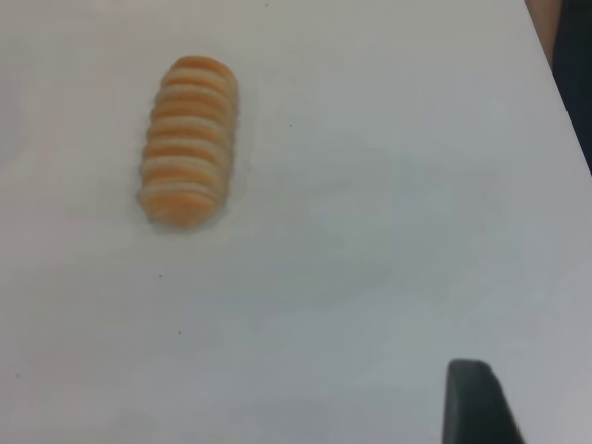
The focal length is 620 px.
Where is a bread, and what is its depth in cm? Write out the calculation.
Location: (187, 140)
Edges: (146, 135), (233, 149)
Size in pixels = sqrt((233 - 146)^2 + (149 - 135)^2) = 88 px
True size: about 6.4 cm
Distance from the camera = focal length * true size / size in pixels = 620 * 6.4 / 88 = 45.1 cm
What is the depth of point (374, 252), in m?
0.466
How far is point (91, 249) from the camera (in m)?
0.456
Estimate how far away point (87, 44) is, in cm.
54.0
